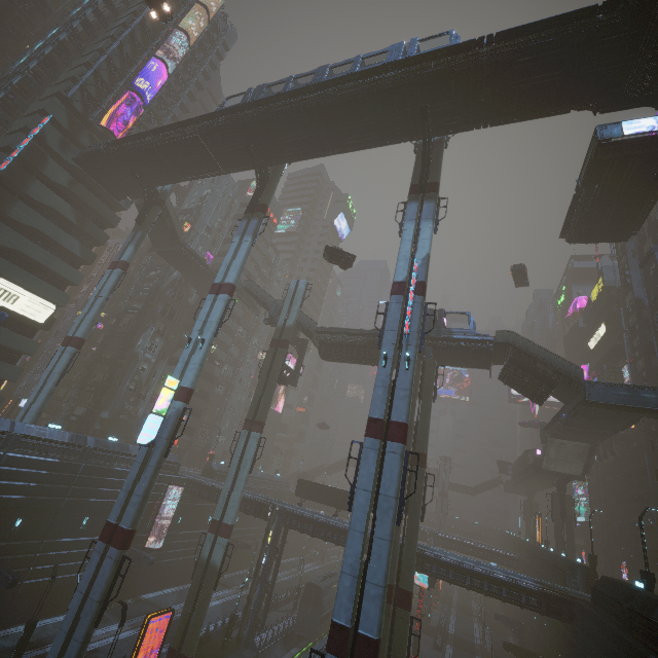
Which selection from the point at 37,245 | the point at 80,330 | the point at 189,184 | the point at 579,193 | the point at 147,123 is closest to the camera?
the point at 579,193

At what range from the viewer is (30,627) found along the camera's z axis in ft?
73.2

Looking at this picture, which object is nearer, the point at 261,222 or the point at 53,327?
the point at 261,222

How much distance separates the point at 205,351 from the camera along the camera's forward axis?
24.9m

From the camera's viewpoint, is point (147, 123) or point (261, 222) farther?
point (147, 123)

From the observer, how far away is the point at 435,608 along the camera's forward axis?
2210 inches

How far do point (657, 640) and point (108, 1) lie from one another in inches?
3108

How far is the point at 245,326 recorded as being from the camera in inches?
2712

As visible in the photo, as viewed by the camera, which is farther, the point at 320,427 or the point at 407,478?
the point at 320,427

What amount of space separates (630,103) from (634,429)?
40981 millimetres

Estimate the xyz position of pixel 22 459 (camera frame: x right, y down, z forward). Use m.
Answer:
(-23.61, 10.01, 25.31)

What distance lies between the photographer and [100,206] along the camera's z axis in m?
40.6

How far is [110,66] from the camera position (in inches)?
1518

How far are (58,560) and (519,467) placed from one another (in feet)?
214

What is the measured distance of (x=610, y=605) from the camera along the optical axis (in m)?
20.5

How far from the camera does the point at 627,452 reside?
4519 centimetres

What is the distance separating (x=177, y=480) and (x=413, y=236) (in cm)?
3775

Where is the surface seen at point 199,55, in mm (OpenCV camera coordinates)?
(-20933, -44451, 53375)

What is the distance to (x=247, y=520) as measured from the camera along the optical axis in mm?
52250

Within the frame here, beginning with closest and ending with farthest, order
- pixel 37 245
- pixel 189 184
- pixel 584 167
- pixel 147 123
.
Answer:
pixel 584 167 < pixel 37 245 < pixel 147 123 < pixel 189 184

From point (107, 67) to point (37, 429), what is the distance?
140 ft

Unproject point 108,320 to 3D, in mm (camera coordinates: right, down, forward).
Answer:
(-34584, -1370, 51594)

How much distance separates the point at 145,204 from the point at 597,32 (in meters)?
40.9
